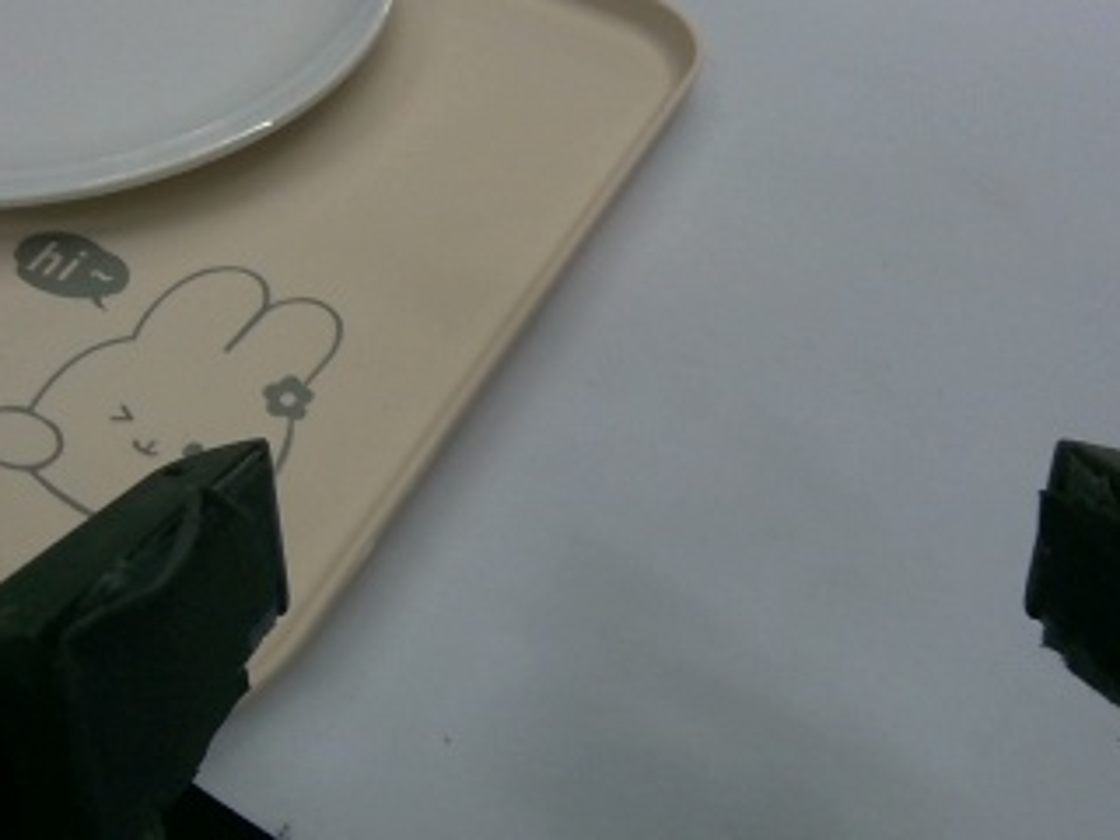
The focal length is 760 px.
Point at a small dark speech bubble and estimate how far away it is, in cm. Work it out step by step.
Position in the image: (71, 267)
Endpoints: (15, 252), (127, 280)
Apparent size = √((127 − 15)² + (280 − 252)²) = 115 px
Actual size ≈ 3.1 cm
Distance = focal length × actual size / apparent size = 760 × 3.1 / 115 = 20.5 cm
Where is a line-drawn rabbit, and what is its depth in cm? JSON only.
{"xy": [134, 404], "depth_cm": 17.8}
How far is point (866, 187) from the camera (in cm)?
24.2
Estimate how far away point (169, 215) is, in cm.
20.8
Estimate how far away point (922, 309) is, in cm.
21.8
